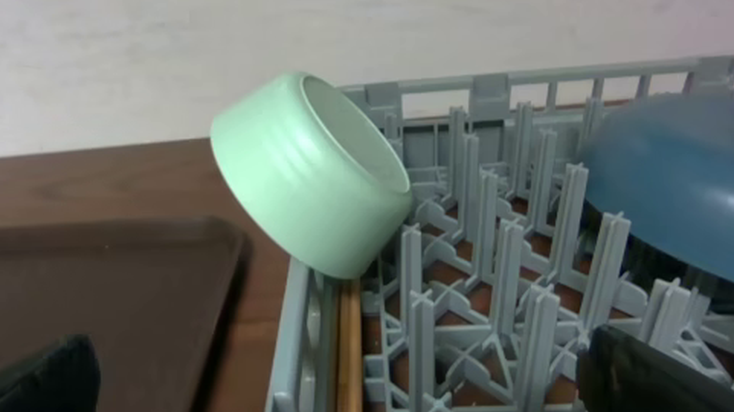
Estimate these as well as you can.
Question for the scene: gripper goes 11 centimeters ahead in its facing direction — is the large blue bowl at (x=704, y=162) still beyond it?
yes

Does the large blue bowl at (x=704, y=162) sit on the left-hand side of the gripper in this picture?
no

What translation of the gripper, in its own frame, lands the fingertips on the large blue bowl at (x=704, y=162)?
right by 19.5 centimeters; down by 2.2 centimeters; forward by 17.0 centimeters

